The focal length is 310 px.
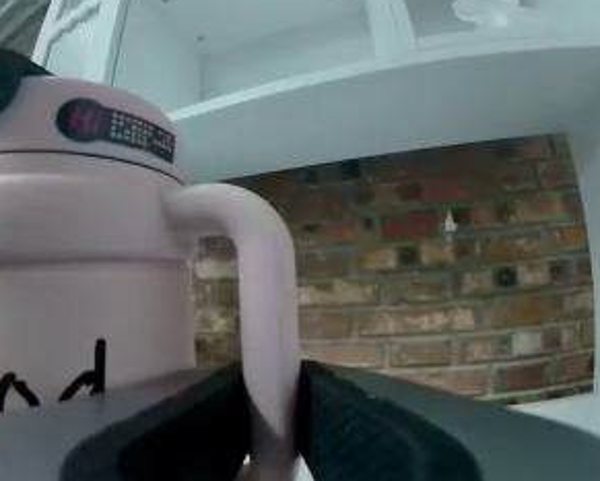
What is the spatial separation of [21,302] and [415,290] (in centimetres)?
54.7

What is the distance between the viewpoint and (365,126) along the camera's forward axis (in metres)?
0.393

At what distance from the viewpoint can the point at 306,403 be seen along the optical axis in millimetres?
99

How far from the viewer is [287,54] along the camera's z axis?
22.18 inches

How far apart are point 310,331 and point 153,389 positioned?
51.4 cm

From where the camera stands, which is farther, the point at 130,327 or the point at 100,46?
the point at 100,46

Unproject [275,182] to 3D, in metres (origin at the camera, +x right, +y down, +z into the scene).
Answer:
(-0.050, -0.117, 0.621)

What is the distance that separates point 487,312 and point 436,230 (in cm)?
16.9

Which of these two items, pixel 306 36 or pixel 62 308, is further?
pixel 306 36

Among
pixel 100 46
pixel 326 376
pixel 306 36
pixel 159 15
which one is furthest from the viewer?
pixel 306 36

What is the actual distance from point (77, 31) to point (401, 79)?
23.00 inches

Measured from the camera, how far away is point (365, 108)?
0.344 metres

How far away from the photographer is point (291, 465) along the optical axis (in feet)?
0.319

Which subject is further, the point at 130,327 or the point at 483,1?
the point at 483,1

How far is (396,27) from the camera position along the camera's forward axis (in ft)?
0.888

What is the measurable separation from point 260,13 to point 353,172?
0.363m

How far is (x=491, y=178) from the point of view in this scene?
0.509 meters

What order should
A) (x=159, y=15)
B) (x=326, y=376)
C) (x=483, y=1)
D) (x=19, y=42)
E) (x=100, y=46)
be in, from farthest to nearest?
(x=19, y=42)
(x=159, y=15)
(x=100, y=46)
(x=483, y=1)
(x=326, y=376)

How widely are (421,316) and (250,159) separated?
1.295ft

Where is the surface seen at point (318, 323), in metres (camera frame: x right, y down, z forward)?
(0.035, 0.154, 0.576)

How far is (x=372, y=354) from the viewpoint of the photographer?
0.545 meters

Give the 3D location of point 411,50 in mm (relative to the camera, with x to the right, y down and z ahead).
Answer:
(110, -180, 263)

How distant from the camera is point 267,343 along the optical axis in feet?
0.318
